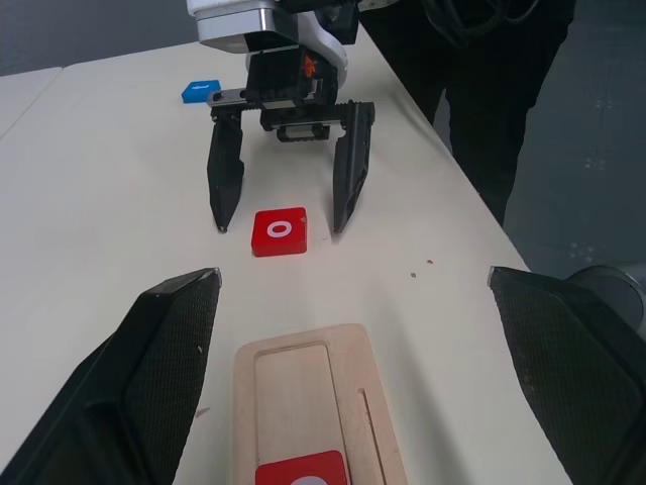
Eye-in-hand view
<question>From this vantage point, how far off is point 324,74?</question>
<answer>about 24.5 cm</answer>
<question>From the camera's point of view, is point 596,380 more than 4.1 cm away?</question>
<answer>yes</answer>
<question>What's the distance to point 124,355 from the camera position?</question>
<answer>about 6.3 cm</answer>
<question>Tell me the distance from the viewpoint to point 571,314.</question>
<answer>about 7.1 cm</answer>
<question>Which would the camera see as farther away: point 249,407 or point 117,363?</question>
<answer>point 249,407</answer>
<question>What distance is there between point 571,314 and point 249,407?</question>
<answer>about 15.0 cm</answer>
<question>Camera-to-point 505,243 range?</question>
<answer>about 24.3 cm</answer>
